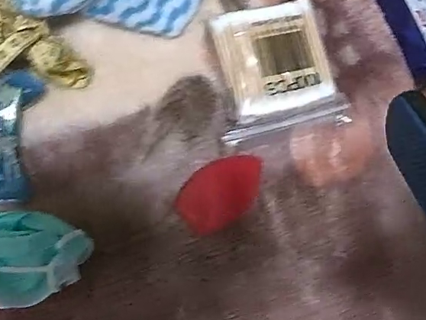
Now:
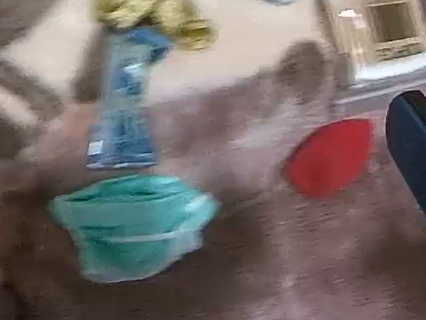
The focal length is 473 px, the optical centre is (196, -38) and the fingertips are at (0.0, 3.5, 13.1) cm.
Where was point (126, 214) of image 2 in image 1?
[7, 247]
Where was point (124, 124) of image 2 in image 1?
[1, 163]
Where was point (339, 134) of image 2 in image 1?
[229, 169]
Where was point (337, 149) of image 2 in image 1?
[226, 184]
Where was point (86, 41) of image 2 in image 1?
out of view
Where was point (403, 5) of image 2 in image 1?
[297, 34]
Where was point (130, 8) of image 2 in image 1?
[1, 54]
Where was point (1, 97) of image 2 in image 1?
out of view
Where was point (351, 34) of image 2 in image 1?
[238, 68]
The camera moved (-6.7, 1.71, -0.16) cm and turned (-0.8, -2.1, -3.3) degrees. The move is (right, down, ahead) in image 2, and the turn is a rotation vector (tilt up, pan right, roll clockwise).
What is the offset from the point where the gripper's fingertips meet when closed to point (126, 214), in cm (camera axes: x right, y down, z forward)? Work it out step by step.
Match in image 1: (7, 247)
Lens distortion: too large to triangulate
Depth ≈ 21.0 cm
Right of the camera ≈ -3.5 cm
Down from the camera ≈ 12.6 cm
From the fingertips = (right, down, depth) - fingertips = (-3.5, 12.6, 21.0) - (0.0, 3.5, 13.1) = (-3.5, 9.1, 7.9) cm
Between the fingers? no
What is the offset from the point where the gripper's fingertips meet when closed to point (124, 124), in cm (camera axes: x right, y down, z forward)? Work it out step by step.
Match in image 1: (1, 163)
Lens distortion: too large to triangulate
Depth ≈ 23.0 cm
Right of the camera ≈ -3.7 cm
Down from the camera ≈ 8.3 cm
From the fingertips = (right, down, depth) - fingertips = (-3.7, 8.3, 23.0) - (0.0, 3.5, 13.1) = (-3.7, 4.8, 9.9) cm
Between the fingers? no
